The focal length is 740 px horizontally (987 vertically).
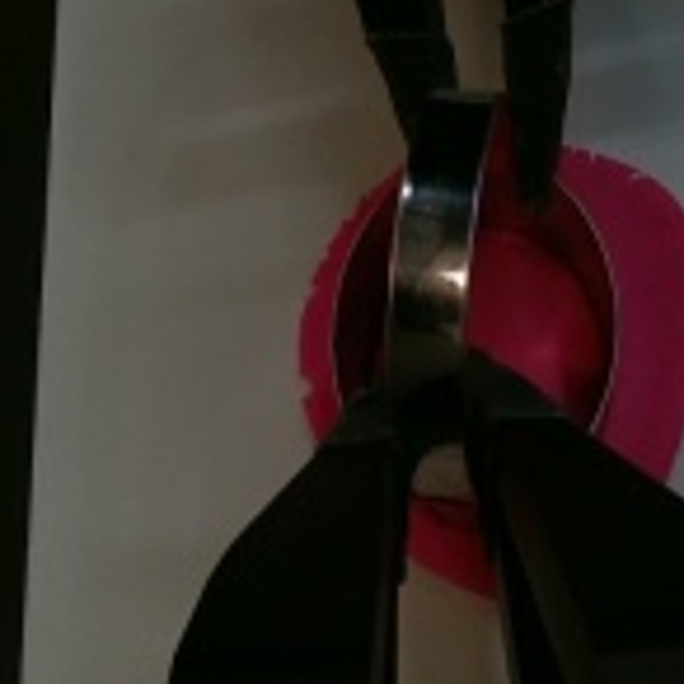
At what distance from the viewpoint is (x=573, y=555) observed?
0.086 m

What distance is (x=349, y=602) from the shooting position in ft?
0.269

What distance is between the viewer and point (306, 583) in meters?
0.086

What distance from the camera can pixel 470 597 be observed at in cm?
14.1

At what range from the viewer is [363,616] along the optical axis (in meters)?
0.080

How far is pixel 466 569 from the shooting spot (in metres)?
0.137

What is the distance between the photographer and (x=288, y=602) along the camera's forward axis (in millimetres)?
82
